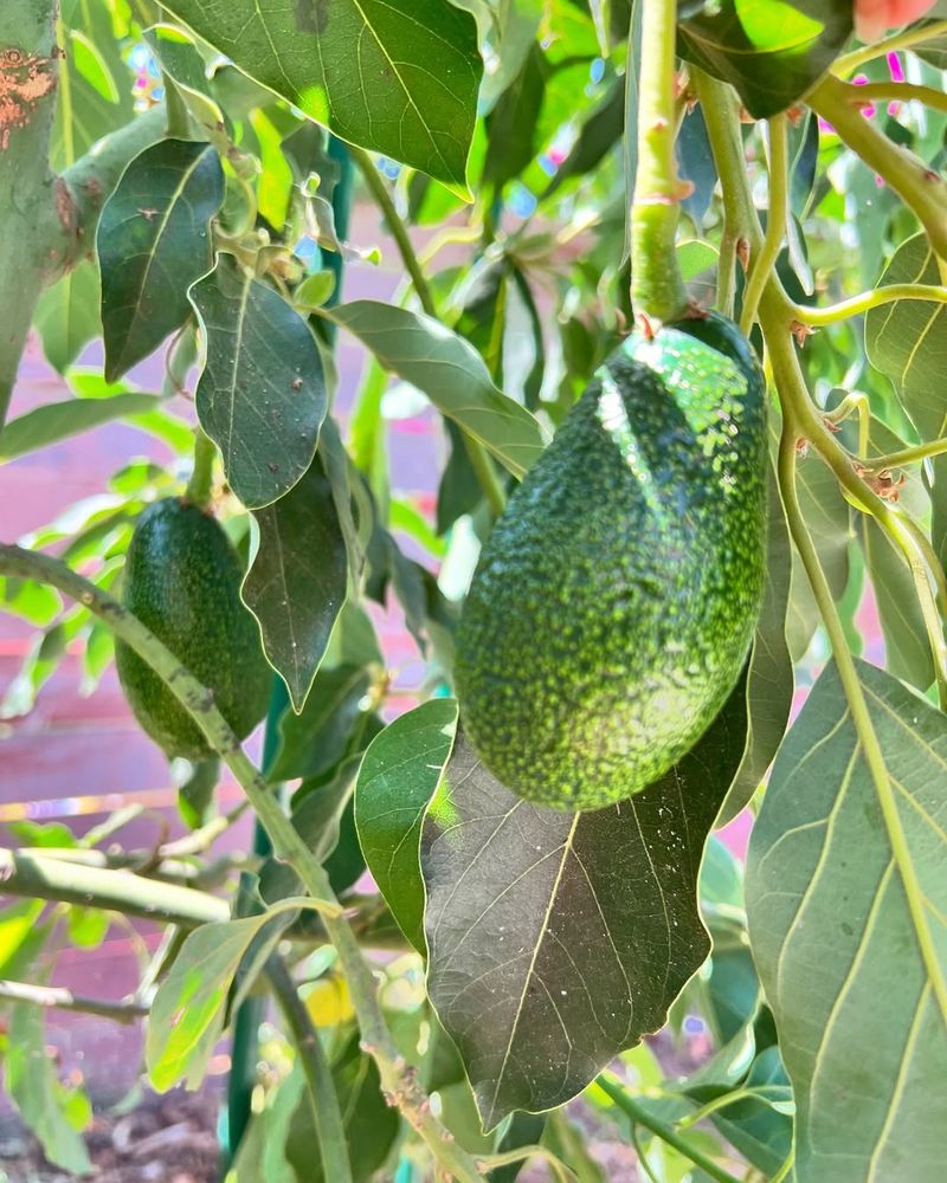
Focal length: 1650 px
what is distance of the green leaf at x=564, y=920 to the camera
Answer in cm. 37.3 cm.
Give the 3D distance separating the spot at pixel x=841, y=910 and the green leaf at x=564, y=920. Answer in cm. 6.2 cm.
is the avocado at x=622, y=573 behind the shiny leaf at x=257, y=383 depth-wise No.
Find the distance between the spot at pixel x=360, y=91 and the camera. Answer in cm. 35.4 cm.
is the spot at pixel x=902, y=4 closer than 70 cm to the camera Yes.
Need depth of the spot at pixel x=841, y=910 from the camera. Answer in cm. 36.9 cm.
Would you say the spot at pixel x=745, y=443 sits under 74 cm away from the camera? Yes.
